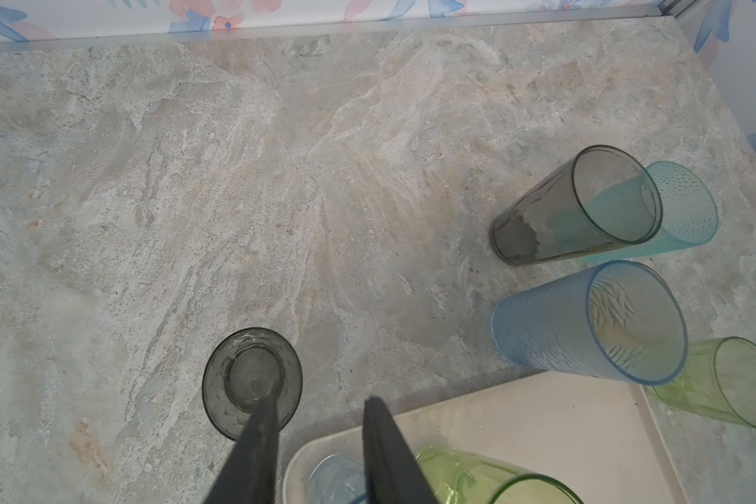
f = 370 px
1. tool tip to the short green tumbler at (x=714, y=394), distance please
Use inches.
About 17.5 in
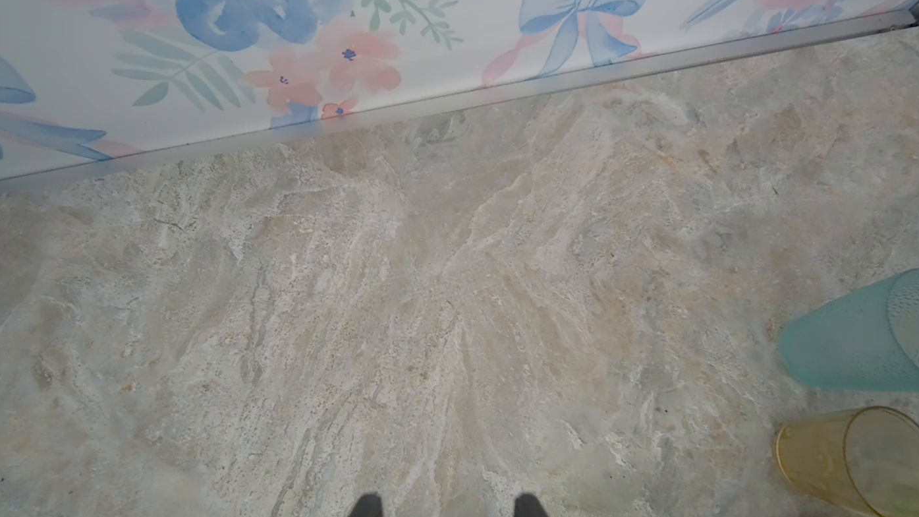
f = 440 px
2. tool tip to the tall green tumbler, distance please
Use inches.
About 14.9 in
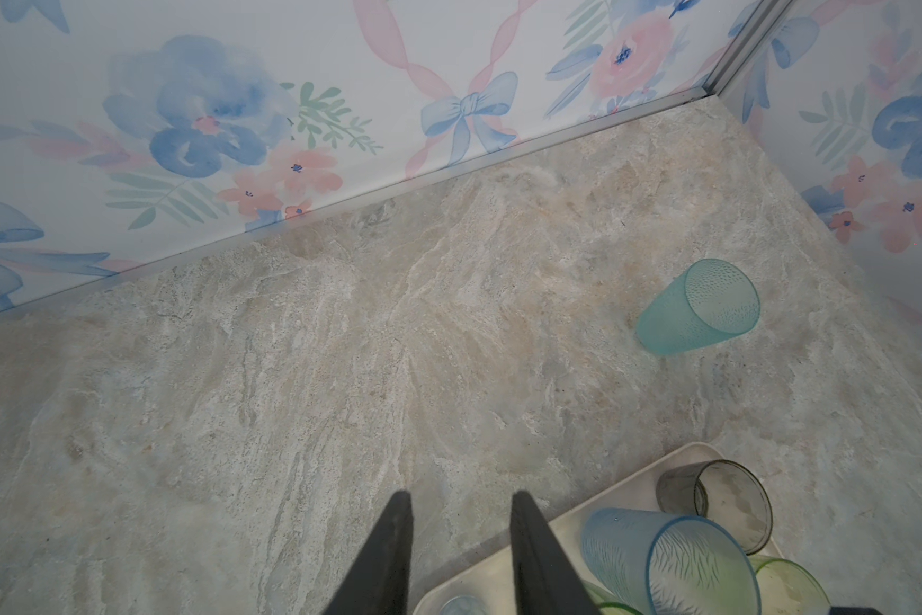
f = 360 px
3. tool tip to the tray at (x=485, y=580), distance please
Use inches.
About 13.2 in
